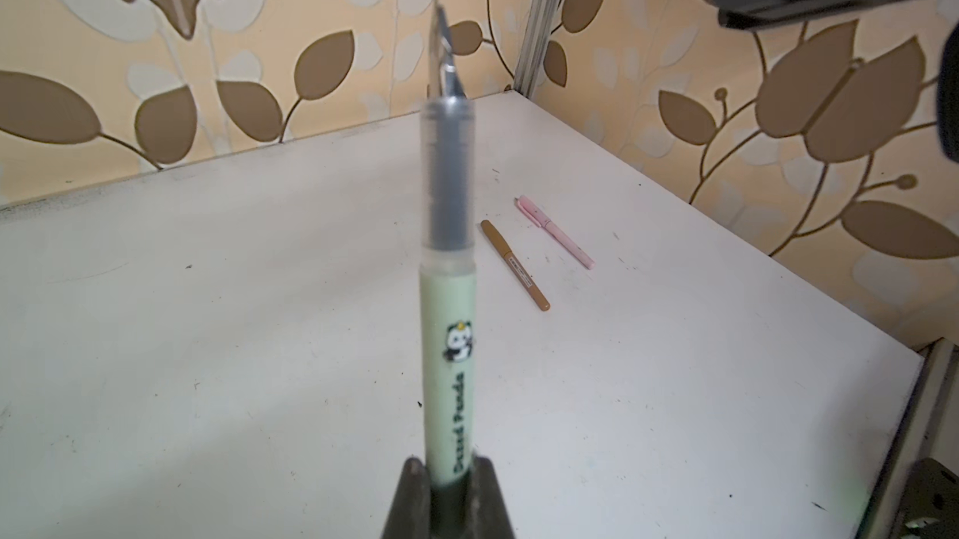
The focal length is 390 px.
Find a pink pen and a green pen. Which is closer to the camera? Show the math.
Pink pen: pixel (532, 211), depth ≈ 52.4 cm
Green pen: pixel (447, 407), depth ≈ 8.2 cm
Comparison: 8.2 < 52.4
Answer: green pen
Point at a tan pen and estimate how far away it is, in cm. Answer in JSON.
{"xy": [493, 235], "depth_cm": 47.9}
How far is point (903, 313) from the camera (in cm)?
49.0
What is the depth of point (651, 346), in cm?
40.4
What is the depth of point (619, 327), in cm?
41.6
